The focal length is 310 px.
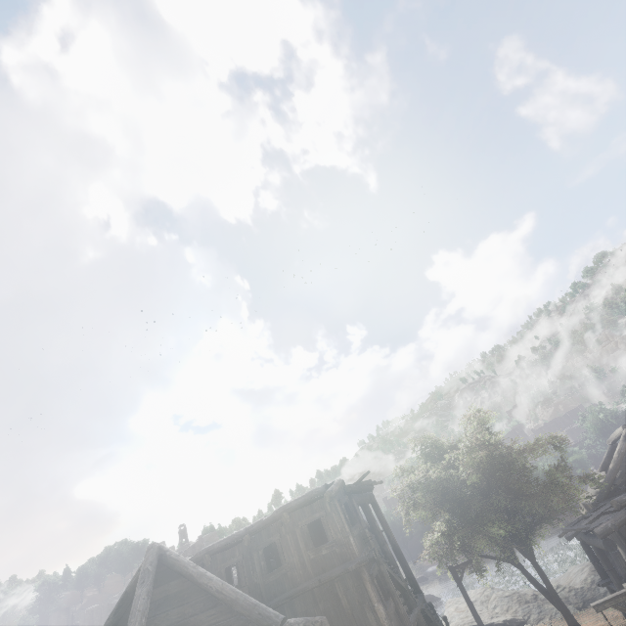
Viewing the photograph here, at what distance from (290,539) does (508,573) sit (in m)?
44.5

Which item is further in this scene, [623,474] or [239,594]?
[623,474]

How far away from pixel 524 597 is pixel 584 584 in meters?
4.34

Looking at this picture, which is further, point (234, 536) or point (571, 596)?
point (571, 596)

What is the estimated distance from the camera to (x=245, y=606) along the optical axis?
351 inches

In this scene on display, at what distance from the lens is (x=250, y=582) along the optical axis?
1360cm

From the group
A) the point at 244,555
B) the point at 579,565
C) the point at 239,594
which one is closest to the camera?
the point at 239,594

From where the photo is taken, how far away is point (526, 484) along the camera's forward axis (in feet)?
69.1

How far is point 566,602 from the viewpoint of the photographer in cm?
2284

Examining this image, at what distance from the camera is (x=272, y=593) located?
13102 millimetres

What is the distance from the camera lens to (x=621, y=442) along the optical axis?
20.2m

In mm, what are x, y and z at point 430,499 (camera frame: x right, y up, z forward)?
(8025, -12688, 21312)

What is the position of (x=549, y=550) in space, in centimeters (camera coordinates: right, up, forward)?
(3165, -3178, 4194)

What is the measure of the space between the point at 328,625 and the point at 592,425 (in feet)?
201

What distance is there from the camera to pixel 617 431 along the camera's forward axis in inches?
848

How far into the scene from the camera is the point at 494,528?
64.3 ft

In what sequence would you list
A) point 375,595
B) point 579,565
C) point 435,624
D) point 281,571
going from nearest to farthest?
point 375,595, point 281,571, point 435,624, point 579,565

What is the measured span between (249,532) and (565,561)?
45.9 meters

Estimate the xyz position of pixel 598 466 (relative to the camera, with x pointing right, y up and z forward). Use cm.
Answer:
(5557, -2983, 6100)

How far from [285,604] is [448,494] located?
13481 millimetres

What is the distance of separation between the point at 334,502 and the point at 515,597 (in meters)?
23.6

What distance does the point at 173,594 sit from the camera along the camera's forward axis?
33.0 ft
